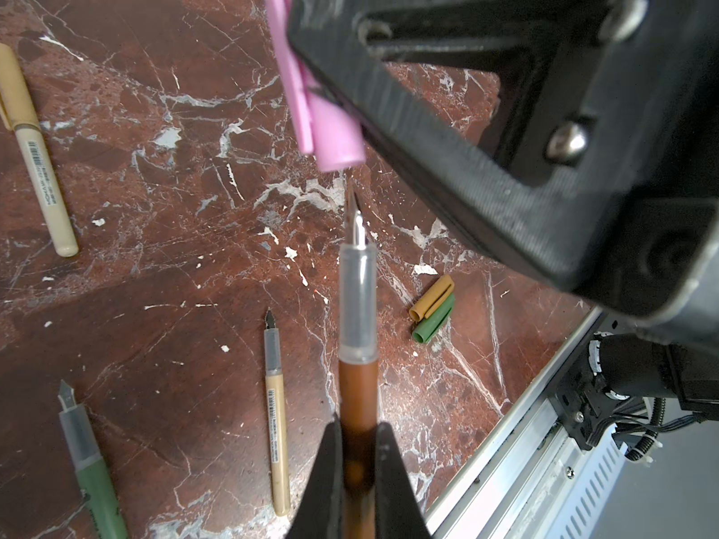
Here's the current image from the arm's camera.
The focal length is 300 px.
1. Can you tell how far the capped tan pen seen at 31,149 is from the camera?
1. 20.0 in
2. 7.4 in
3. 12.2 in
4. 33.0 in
2
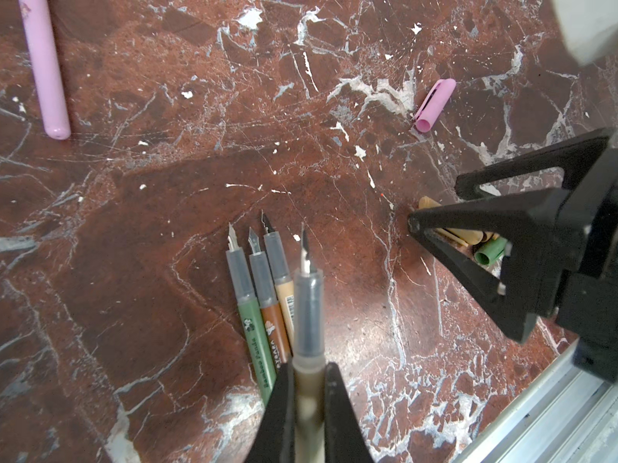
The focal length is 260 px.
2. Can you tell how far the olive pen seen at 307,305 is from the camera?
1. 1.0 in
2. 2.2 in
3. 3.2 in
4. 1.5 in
3
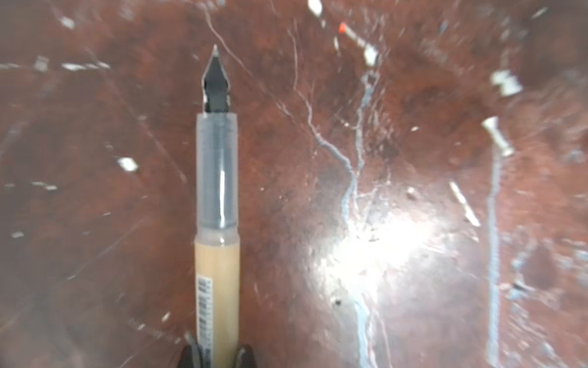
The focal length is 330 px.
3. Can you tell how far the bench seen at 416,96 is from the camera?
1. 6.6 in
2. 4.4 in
2
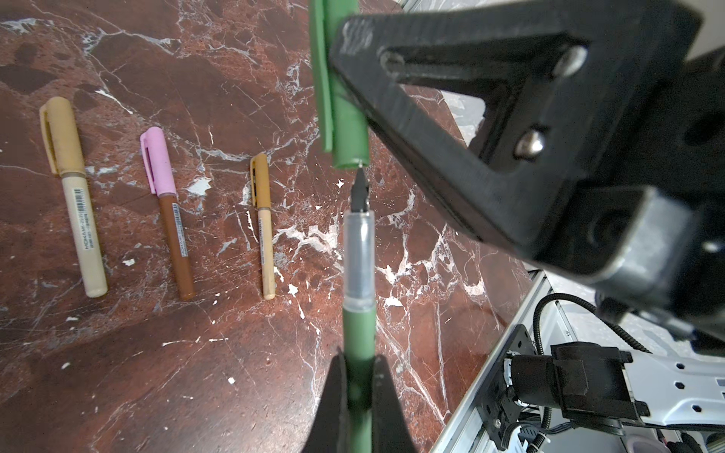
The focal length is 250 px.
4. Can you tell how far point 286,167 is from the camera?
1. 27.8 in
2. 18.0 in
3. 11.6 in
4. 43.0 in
3
